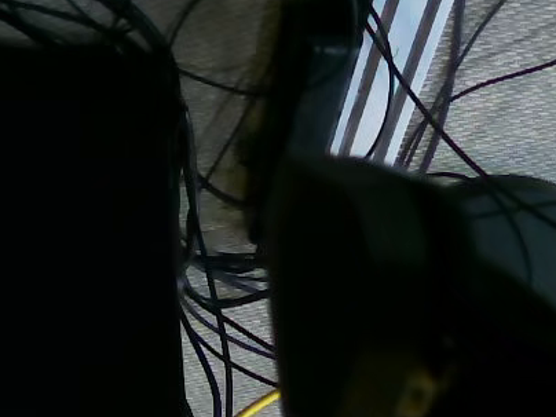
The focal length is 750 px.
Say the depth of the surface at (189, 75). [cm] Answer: Close to 66.5 cm.
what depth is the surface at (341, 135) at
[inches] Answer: The depth is 26.8 in.
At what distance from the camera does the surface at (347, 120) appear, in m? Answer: I'd say 0.674 m.
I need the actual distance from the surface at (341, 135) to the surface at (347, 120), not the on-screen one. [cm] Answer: roughly 1.4 cm
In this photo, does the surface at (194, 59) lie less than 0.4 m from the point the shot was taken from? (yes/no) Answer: No
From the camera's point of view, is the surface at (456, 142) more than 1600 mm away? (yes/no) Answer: No
